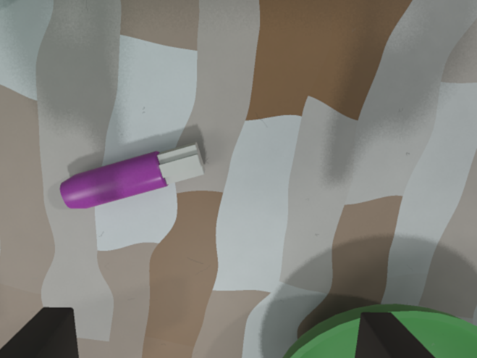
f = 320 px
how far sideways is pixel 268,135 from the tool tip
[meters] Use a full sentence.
For the fingers to line up with pixel 268,135, the hand should shift 0.020 meters to the right.
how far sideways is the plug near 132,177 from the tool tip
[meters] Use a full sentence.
For the fingers to line up with the plug near 132,177, the hand should shift 0.031 meters to the left.
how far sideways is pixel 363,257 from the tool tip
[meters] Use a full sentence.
For the fingers to line up with pixel 363,257, the hand should shift 0.064 meters to the right.
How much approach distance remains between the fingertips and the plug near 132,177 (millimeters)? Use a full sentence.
Along the gripper's pointing direction, the plug near 132,177 lies ahead of the fingertips by 45 millimeters.
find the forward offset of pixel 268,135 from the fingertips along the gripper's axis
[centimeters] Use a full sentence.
Counting only the direction the gripper points, pixel 268,135 is ahead of the jaw tips by 5.6 centimeters.
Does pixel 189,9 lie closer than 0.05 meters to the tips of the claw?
no
